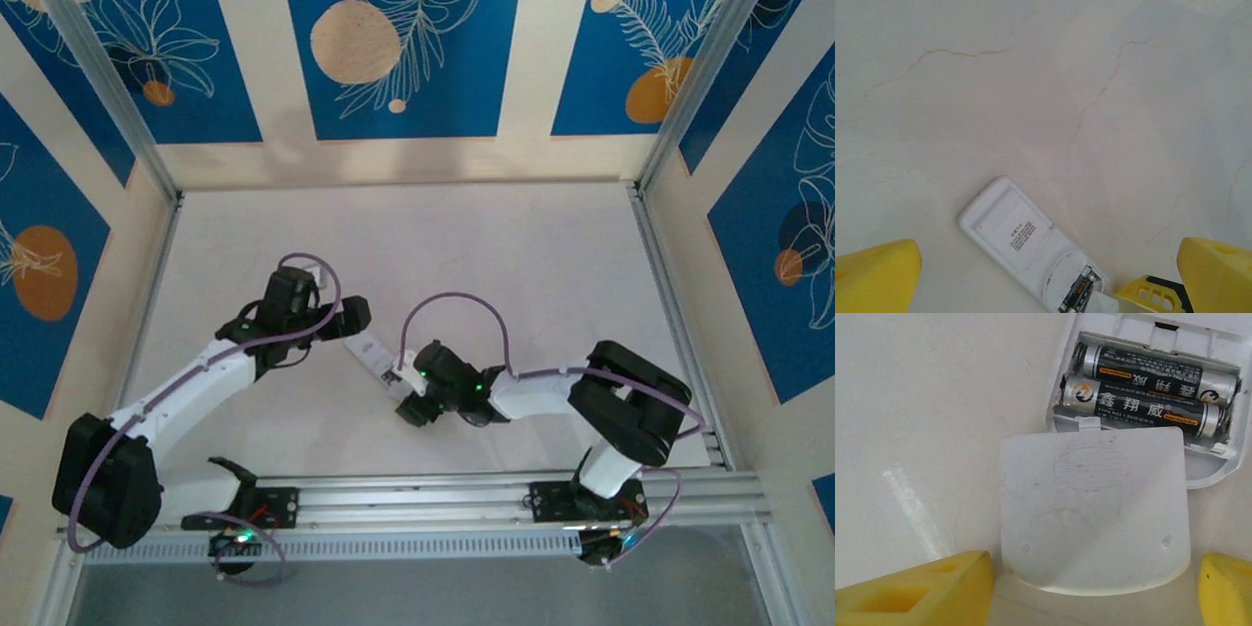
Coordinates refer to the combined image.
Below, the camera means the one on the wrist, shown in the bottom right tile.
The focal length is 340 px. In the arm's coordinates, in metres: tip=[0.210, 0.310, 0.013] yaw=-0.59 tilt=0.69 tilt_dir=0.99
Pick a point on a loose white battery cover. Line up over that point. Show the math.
Loose white battery cover: pixel (1093, 509)
Going straight down, the gripper lands at: (1096, 568)
Error right in the image ≈ -0.001 m
Error up in the image ≈ 0.016 m
Image right, in the arm's axes = (cos(yaw), sin(yaw)) = (cos(-0.59), sin(-0.59)) = (0.831, -0.556)
Image up, in the arm's axes = (-sin(yaw), cos(yaw)) = (0.556, 0.831)
Move = error right * image right + error up * image up = -0.001 * (0.831, -0.556) + 0.016 * (0.556, 0.831) = (0.008, 0.014) m
New position = tip + move = (0.210, 0.310) + (0.008, 0.014) = (0.218, 0.324) m
Distance to move = sqrt(0.008^2 + 0.014^2) = 0.016 m
Lined up before moving (within 0.02 m)? 0.016 < 0.02, so yes
